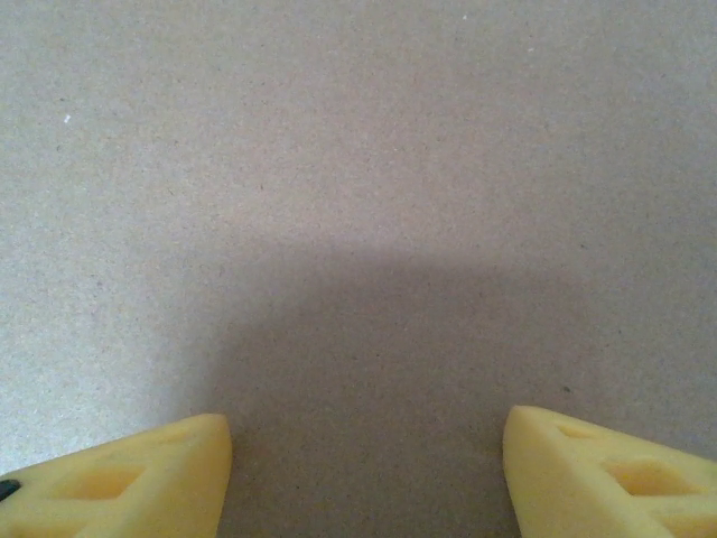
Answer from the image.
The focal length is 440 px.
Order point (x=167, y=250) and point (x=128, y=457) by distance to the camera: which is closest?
Point (x=128, y=457).

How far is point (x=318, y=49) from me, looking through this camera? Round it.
Roughly 12 cm.

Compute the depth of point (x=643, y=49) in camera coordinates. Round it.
Roughly 11 cm.

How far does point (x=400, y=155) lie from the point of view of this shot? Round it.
Roughly 11 cm.

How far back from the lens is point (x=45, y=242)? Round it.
Roughly 11 cm.

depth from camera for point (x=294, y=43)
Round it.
Roughly 12 cm.

